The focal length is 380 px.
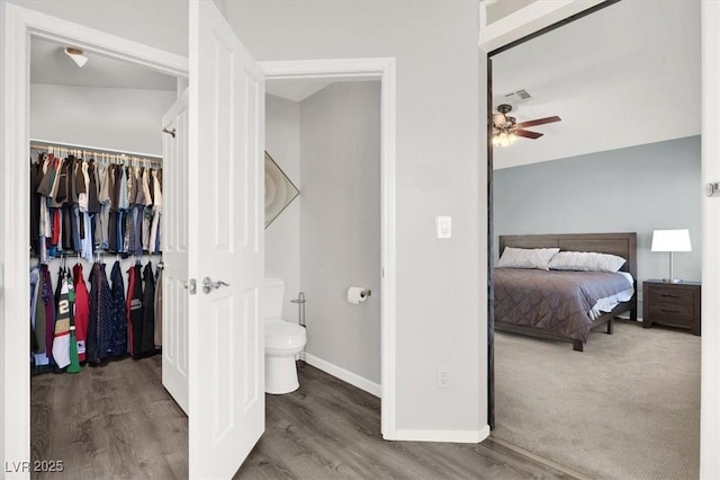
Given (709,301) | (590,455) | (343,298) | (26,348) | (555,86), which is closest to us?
(709,301)

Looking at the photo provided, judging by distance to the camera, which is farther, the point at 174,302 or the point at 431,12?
the point at 174,302

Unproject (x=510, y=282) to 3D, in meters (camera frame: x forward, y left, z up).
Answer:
(3.37, -1.33, -0.37)

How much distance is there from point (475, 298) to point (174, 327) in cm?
201

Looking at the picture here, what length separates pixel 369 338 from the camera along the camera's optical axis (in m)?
2.83

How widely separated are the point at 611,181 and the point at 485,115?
1090 mm

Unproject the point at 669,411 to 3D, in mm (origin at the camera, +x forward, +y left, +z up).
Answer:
(2336, -1902, -1053)

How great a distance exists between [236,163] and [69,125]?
9.11 ft

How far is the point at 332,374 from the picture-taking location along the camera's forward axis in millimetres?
3150

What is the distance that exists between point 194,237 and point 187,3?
146 centimetres

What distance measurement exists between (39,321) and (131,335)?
2.35ft

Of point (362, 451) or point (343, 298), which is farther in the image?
point (343, 298)

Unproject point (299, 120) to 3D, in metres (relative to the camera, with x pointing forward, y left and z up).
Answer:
(3.60, 0.57, 1.13)

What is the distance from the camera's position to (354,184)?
299 cm

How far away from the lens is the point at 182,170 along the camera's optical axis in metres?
2.56

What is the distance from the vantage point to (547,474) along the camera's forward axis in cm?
180

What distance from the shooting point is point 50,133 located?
3430mm

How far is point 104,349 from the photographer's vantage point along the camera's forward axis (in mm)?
3469

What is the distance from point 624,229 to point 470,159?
120cm

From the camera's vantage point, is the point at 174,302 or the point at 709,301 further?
the point at 174,302

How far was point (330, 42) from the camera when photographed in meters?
2.20

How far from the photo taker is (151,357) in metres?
3.62

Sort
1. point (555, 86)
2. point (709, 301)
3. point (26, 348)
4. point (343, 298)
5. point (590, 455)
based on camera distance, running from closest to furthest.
point (709, 301), point (26, 348), point (590, 455), point (555, 86), point (343, 298)
